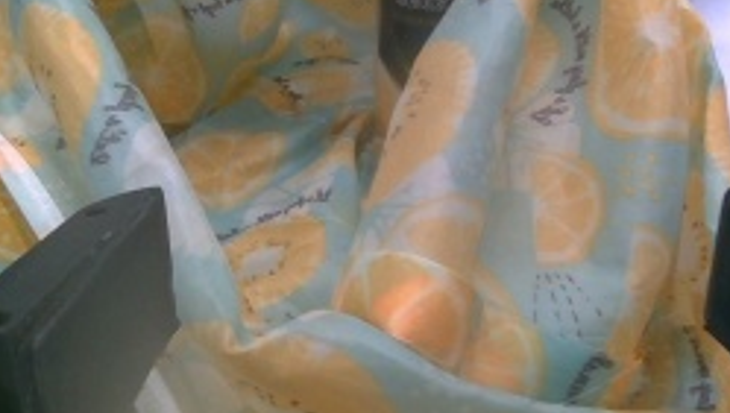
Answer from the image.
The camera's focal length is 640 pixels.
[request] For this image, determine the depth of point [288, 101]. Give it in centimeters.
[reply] 25.0 cm or so.
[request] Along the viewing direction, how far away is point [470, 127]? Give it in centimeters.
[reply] Approximately 13.5 cm.
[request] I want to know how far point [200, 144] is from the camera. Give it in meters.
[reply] Close to 0.246 m.
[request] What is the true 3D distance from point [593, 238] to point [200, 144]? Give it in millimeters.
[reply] Around 160 mm, point to point.
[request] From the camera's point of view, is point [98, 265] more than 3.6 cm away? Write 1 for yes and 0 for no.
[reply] 1
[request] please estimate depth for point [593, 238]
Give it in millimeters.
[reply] Somewhere near 135 mm.
